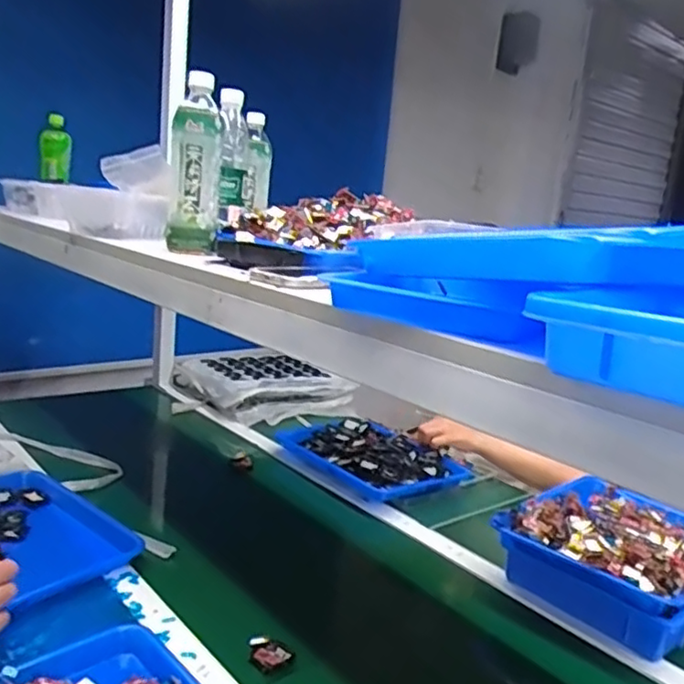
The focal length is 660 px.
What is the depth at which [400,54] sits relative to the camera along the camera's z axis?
2.387 meters

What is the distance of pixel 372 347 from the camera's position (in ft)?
1.620

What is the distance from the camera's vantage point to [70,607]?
2.583 feet

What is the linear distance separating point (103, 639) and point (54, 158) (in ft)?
3.471

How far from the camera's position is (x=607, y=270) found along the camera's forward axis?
0.395 m

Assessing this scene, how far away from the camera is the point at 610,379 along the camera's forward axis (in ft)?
1.138

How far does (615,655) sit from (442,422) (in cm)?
50.9

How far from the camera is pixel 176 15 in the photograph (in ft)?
4.430

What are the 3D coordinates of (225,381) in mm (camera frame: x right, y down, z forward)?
(-261, 89, 1482)

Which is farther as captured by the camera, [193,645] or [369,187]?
[369,187]

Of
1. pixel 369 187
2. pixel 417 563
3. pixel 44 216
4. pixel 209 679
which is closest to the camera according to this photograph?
pixel 209 679

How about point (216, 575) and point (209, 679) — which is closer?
point (209, 679)

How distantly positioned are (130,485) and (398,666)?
0.799m

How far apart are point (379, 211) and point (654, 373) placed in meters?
0.559

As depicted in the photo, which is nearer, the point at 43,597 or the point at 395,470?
the point at 43,597

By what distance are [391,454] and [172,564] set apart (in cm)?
46.2

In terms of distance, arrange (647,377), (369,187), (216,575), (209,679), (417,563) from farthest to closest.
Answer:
(369,187), (417,563), (216,575), (209,679), (647,377)

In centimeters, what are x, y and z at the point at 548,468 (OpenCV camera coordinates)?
(38.9, 23.9, 124.8)

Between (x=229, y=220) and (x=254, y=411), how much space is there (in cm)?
62.2

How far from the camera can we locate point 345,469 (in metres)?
1.167

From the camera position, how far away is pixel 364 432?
1.323 m

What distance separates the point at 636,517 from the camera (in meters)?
0.997

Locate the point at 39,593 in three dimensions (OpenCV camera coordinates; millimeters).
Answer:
(-355, 296, 779)
